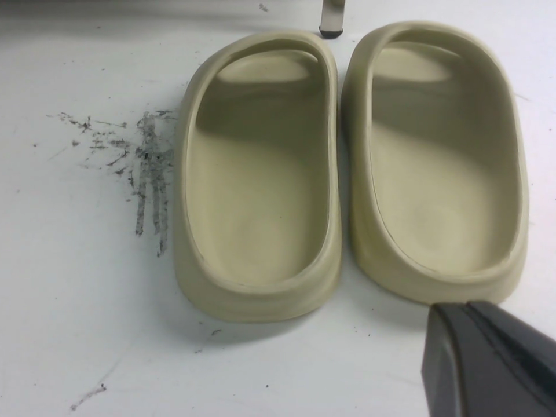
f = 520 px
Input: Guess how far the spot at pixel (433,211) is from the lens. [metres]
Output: About 0.30 m
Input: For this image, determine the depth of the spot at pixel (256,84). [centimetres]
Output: About 34 cm
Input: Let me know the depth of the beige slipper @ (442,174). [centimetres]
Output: About 32 cm
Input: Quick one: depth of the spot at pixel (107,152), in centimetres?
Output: About 36 cm
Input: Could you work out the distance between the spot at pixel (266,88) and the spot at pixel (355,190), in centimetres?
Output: About 10 cm
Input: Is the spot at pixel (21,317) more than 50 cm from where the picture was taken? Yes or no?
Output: No
